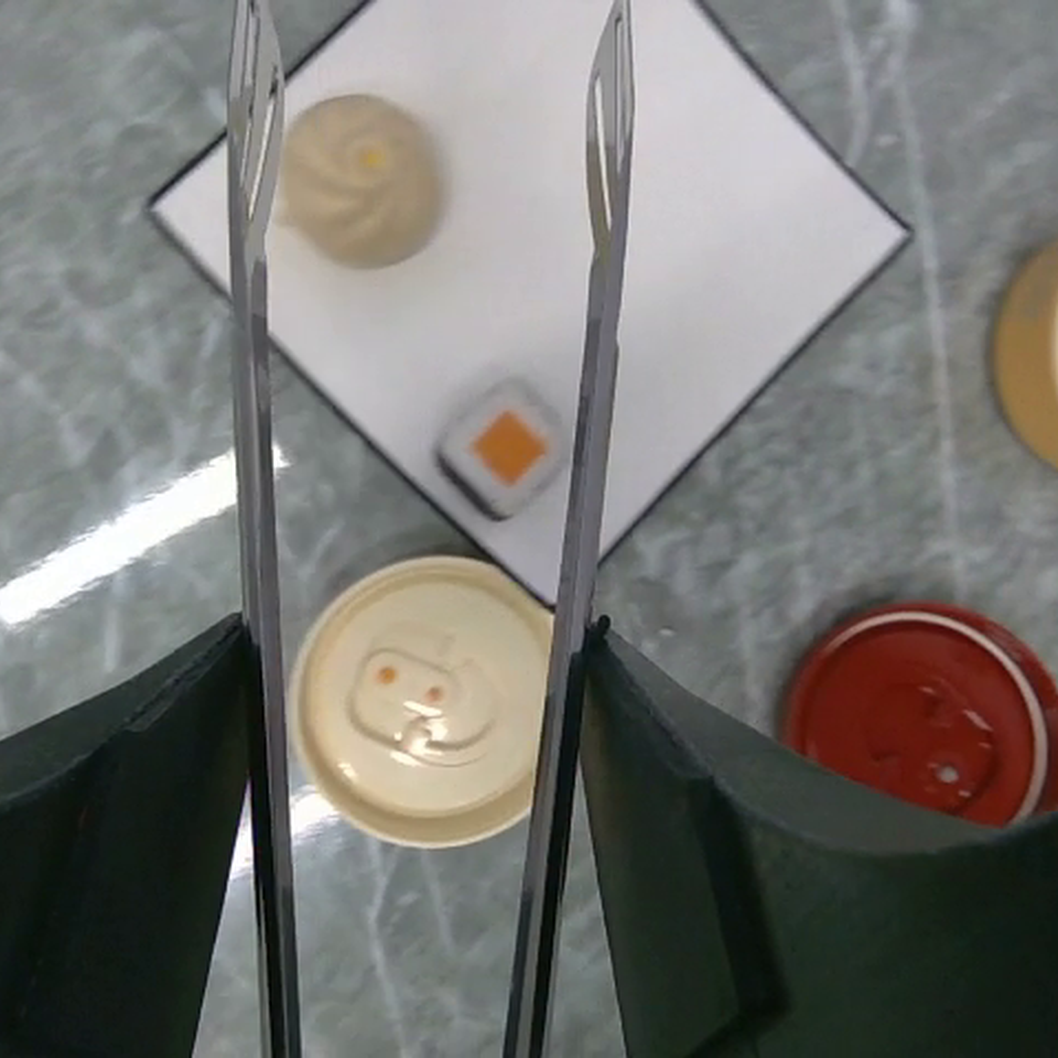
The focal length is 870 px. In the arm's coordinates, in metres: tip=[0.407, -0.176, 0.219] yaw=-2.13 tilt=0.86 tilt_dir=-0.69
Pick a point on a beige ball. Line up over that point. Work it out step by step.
Beige ball: at (360, 170)
Going straight down, the gripper lands at: (367, 564)
Offset right in the picture ≈ -0.006 m
Offset up in the picture ≈ 0.138 m
Picture right, in the arm's axes = (cos(yaw), sin(yaw)) = (cos(-2.13), sin(-2.13)) = (-0.531, -0.848)
Picture up, in the arm's axes = (-sin(yaw), cos(yaw)) = (0.848, -0.531)
Move = offset right * picture right + offset up * picture up = -0.006 * (-0.531, -0.848) + 0.138 * (0.848, -0.531) = (0.120, -0.068) m
Goal = tip + move = (0.407, -0.176) + (0.120, -0.068) = (0.527, -0.244) m
Distance to move = sqrt(0.120^2 + (-0.068)^2) = 0.138 m
Lined up before the move (within 0.02 m)? 0.138 >= 0.02, so no
